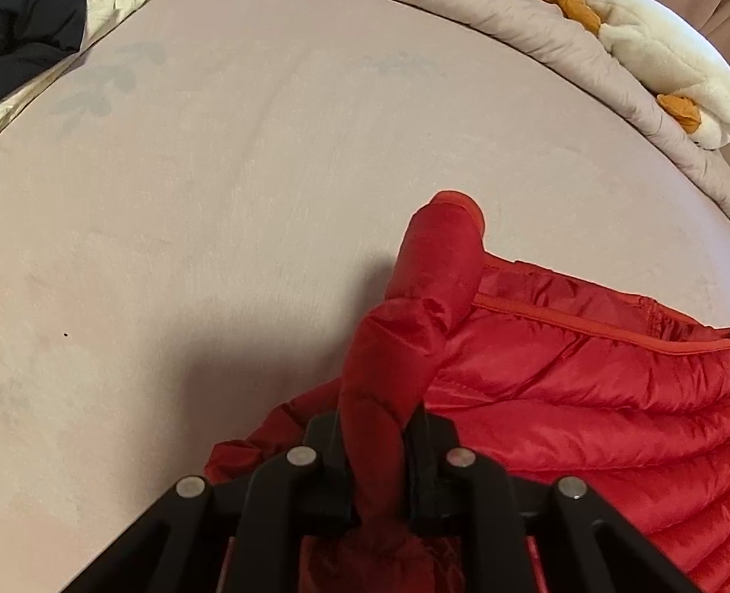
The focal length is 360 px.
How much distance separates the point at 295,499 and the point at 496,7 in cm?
61.4

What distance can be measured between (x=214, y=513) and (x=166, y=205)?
177 mm

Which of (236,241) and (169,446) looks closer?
(169,446)

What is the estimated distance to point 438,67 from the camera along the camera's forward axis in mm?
331

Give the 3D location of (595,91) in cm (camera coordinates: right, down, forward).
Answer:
(38.0, -34.6, 44.4)

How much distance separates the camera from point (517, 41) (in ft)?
1.377

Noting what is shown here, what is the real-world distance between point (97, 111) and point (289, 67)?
0.169m

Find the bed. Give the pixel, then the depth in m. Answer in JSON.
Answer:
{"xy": [265, 176], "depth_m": 0.209}

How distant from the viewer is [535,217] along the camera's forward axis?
0.263m

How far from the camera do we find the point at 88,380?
0.135 meters

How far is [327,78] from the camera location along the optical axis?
27.0 cm

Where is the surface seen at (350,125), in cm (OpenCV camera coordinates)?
(-1.2, -12.7, 25.0)

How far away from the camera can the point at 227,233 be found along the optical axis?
0.187 metres

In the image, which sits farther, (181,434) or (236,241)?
(236,241)

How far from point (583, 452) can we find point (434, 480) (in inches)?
4.51

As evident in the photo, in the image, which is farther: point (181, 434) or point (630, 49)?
point (630, 49)

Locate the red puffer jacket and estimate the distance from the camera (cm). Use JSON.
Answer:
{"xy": [590, 383], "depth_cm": 14.5}

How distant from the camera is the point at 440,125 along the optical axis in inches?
11.06

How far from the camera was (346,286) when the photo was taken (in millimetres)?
193
